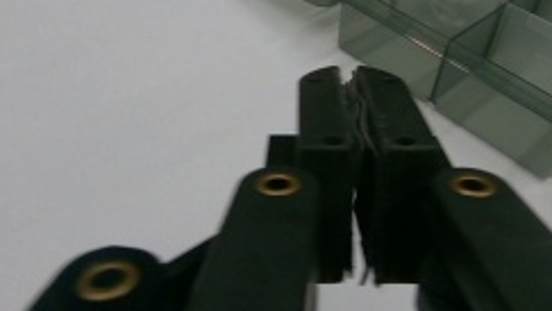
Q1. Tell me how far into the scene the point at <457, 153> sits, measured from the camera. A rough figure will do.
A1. Estimated at 22 cm.

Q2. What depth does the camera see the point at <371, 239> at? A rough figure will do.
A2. Approximately 9 cm.

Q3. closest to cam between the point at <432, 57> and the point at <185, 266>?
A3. The point at <185, 266>.

